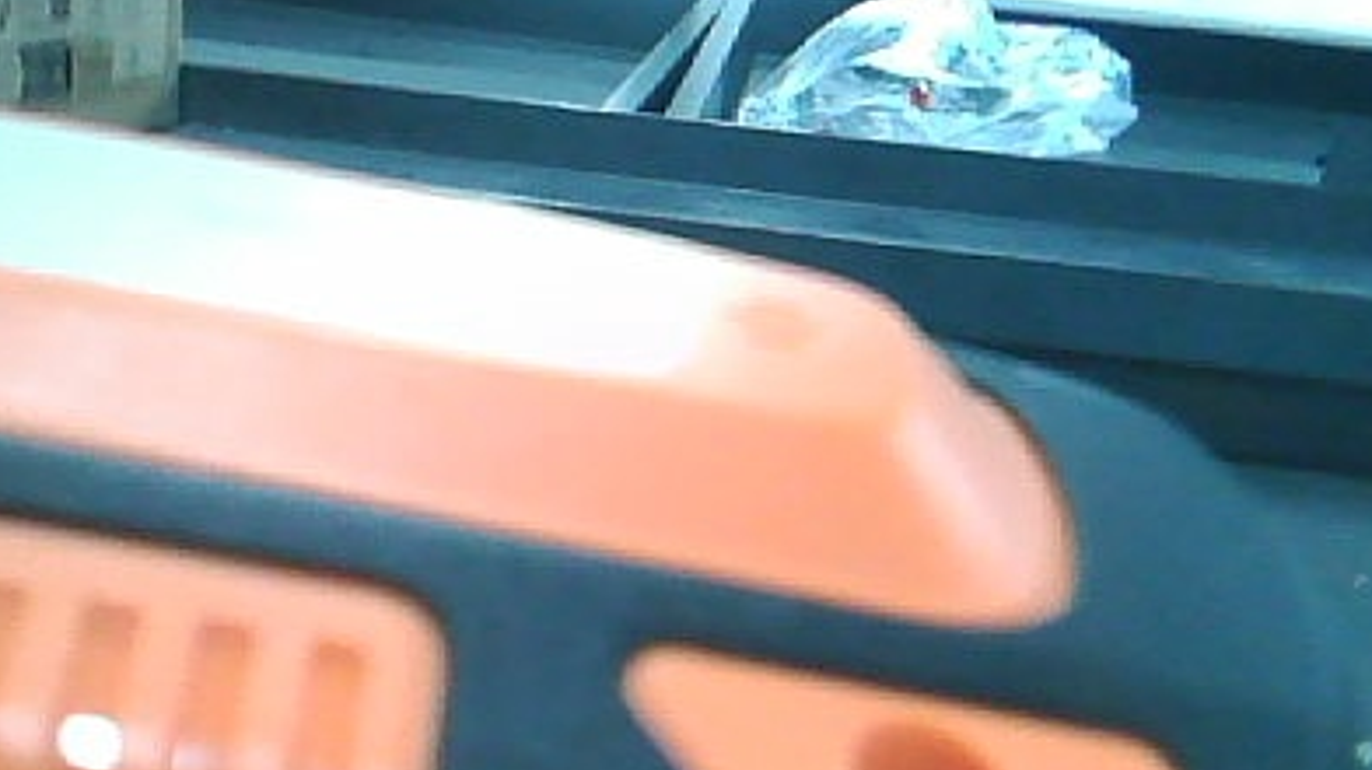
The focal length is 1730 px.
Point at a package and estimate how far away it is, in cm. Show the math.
Location: (922, 64)
Edges: (797, 49), (1127, 87)
Apparent size = sqrt((1127 - 797)**2 + (87 - 49)**2) = 332 px
Actual size ~ 27.9 cm
Distance from the camera = focal length * actual size / apparent size = 1730 * 27.9 / 332 = 145.4 cm
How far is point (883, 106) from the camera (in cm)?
143.1
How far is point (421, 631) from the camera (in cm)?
6.4
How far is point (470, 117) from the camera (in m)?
1.018
